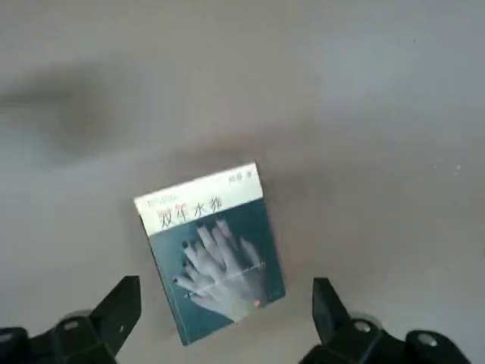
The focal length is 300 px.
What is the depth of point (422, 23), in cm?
44.0
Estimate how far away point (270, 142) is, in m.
0.423
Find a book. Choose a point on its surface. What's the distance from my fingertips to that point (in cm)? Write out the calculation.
Where the fingertips would meet: at (228, 281), depth ≈ 15.6 cm
Book: at (206, 224), depth ≈ 39.7 cm
Ahead = object depth − fingertip depth = 39.7 − 15.6 = 24.1 cm
Right of the fingertips ≈ -4.2 cm
Down from the fingertips ≈ 0.0 cm
Straight-line distance = √(ahead² + right² + down²) = √(24.1² + (-4.2)² + 0.0²) = 24.5 cm
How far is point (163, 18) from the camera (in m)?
0.368
